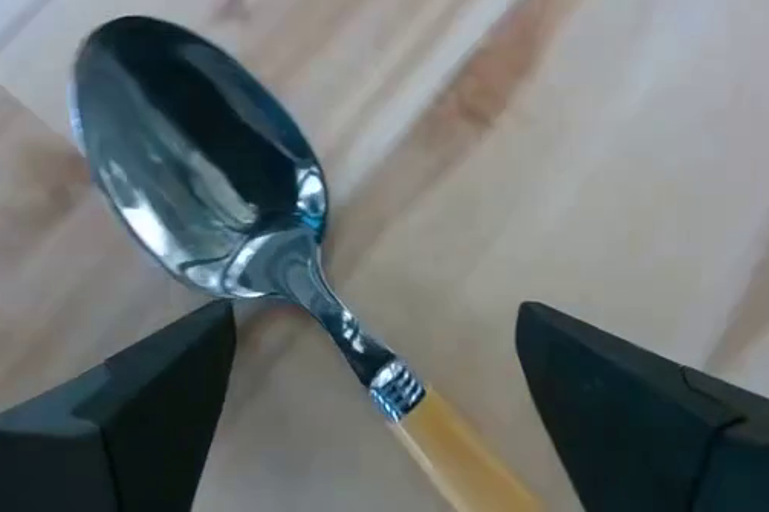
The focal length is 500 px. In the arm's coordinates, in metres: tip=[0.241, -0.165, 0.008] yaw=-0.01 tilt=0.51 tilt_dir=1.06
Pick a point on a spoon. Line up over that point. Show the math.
Spoon: pixel (193, 144)
Going straight down, the gripper lands at: (372, 325)
Gap right in the picture ≈ -0.041 m
Gap up in the picture ≈ 0.037 m
Picture right, in the arm's axes = (cos(yaw), sin(yaw)) = (cos(-0.01), sin(-0.01)) = (1.000, -0.010)
Picture up, in the arm's axes = (-sin(yaw), cos(yaw)) = (0.010, 1.000)
Move = gap right × picture right + gap up × picture up = -0.041 × (1.000, -0.010) + 0.037 × (0.010, 1.000) = (-0.041, 0.037) m
New position = tip + move = (0.241, -0.165) + (-0.041, 0.037) = (0.200, -0.128) m
Distance to move = √((-0.041)² + 0.037²) = 0.055 m
Already lined up (within 0.02 m)? 0.055 ≥ 0.02, so no
